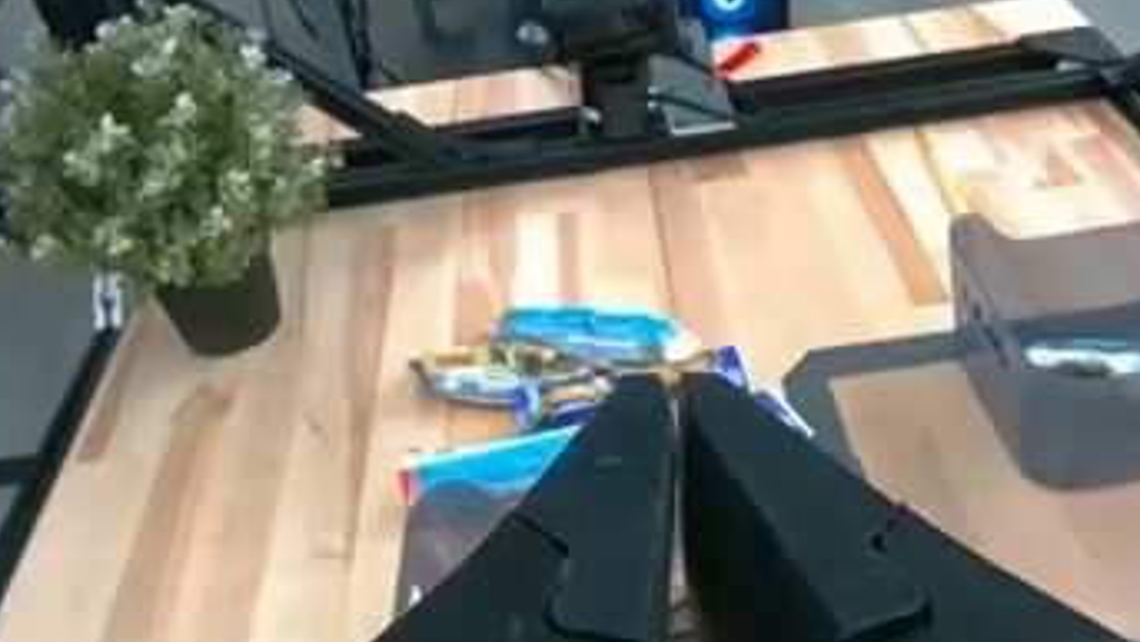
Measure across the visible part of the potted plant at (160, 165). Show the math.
True size ≈ 16.8 cm
Opposite edges: (8, 101), (293, 221)
Apparent size = √((293 − 8)² + (221 − 101)²) = 309 px
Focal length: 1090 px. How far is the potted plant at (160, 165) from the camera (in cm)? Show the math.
Depth = focal length × true size / apparent size = 1090 × 16.8 / 309 = 59.3 cm
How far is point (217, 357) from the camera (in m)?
0.699
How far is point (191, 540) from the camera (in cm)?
57.5
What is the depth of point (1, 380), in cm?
202.6
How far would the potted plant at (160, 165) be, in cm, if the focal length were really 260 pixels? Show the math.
Depth = focal length × true size / apparent size = 260 × 16.8 / 309 = 14.1 cm
